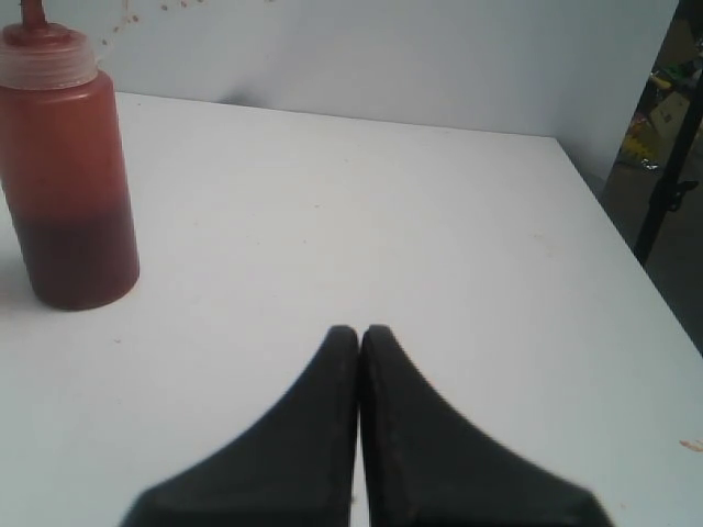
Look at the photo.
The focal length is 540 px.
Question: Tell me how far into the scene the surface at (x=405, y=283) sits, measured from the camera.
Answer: The range from the camera to the surface at (x=405, y=283) is 17.5 in.

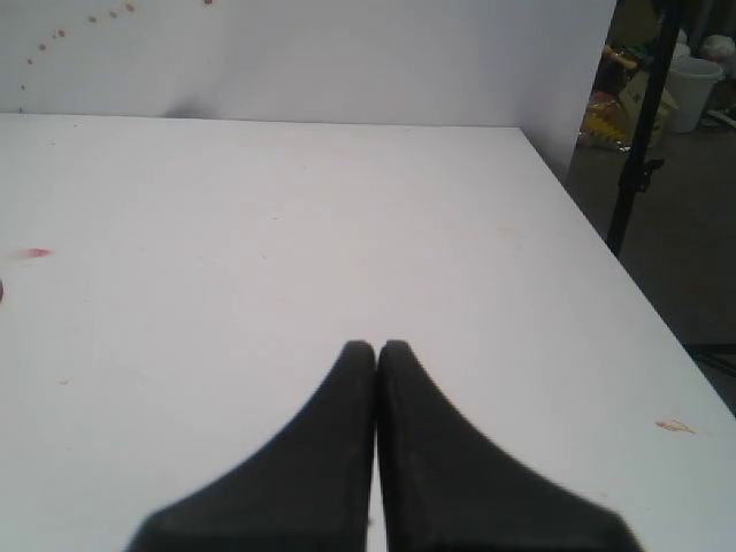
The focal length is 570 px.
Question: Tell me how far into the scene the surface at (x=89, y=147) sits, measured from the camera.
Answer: The range from the camera to the surface at (x=89, y=147) is 24.9 in.

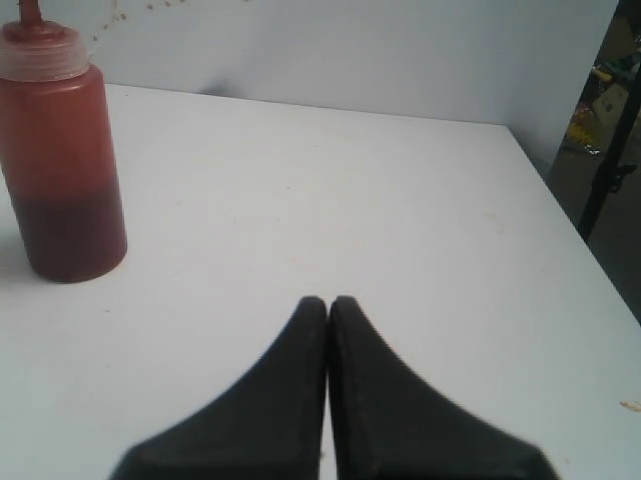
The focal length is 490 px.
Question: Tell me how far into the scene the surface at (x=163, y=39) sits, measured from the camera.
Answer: The range from the camera to the surface at (x=163, y=39) is 26.9 in.

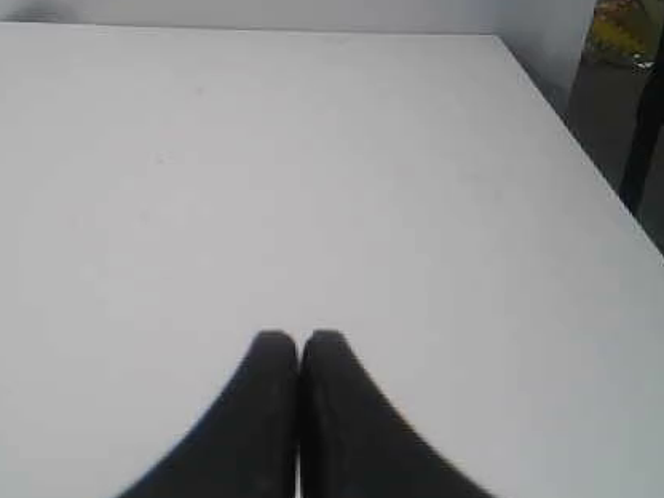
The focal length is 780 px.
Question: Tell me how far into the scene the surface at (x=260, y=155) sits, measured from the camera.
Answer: The range from the camera to the surface at (x=260, y=155) is 21.4 in.

